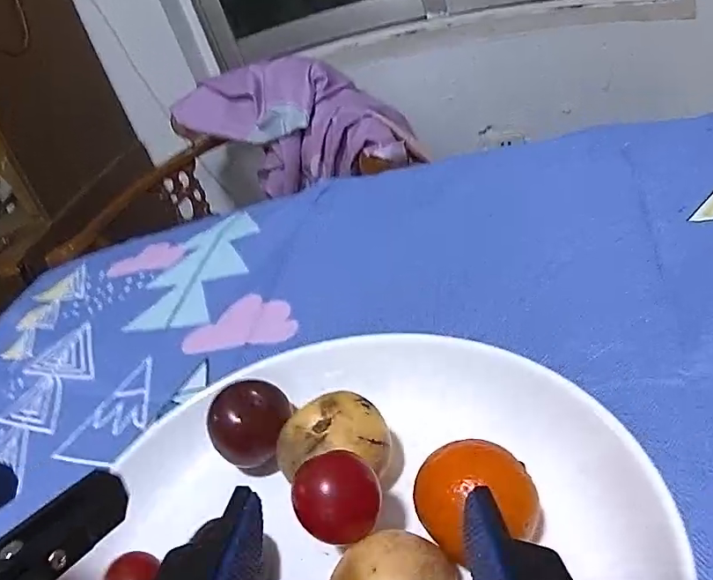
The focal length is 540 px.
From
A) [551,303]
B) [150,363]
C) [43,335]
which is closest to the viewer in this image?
[551,303]

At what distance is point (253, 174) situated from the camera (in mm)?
1318

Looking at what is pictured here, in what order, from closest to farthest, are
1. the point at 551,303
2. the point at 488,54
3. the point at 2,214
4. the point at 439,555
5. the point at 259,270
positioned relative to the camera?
the point at 439,555 → the point at 551,303 → the point at 259,270 → the point at 488,54 → the point at 2,214

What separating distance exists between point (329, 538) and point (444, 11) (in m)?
1.24

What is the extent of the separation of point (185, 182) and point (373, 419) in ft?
3.26

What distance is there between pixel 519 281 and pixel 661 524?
17.8 cm

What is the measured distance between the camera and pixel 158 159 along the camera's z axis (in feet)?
4.54

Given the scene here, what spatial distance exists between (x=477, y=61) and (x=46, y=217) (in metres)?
0.99

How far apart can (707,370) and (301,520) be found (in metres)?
0.19

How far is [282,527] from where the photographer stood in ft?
0.71

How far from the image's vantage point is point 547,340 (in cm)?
26.2

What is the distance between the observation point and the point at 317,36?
1.26 m

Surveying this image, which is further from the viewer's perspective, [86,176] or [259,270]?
[86,176]

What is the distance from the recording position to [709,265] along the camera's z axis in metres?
0.26

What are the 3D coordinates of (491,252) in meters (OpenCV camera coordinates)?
(0.083, -0.024, 0.327)

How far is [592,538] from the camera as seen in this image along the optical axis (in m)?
0.16

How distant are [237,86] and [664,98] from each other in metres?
0.92

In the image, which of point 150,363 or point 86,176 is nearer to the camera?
point 150,363

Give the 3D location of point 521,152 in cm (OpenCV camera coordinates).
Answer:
(13.0, -11.2, 41.0)

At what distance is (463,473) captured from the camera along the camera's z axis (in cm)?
16.2

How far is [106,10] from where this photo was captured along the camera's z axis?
1119mm

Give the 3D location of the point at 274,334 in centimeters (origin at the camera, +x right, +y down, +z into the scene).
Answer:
(-5.1, 2.7, 33.1)

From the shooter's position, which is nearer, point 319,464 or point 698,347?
point 319,464
